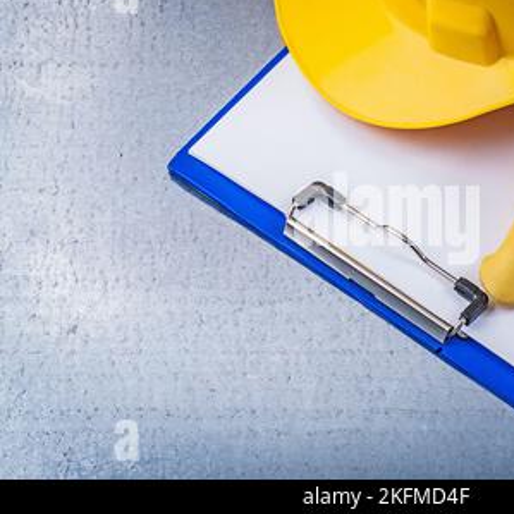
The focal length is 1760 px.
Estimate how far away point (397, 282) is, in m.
0.826
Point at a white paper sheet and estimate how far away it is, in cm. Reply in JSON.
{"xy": [449, 184], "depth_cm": 84.7}
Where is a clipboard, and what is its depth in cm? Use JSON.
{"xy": [440, 346], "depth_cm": 81.4}
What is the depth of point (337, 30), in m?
0.844
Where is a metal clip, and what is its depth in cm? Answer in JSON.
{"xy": [375, 277], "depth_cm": 82.1}
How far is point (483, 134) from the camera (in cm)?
85.8
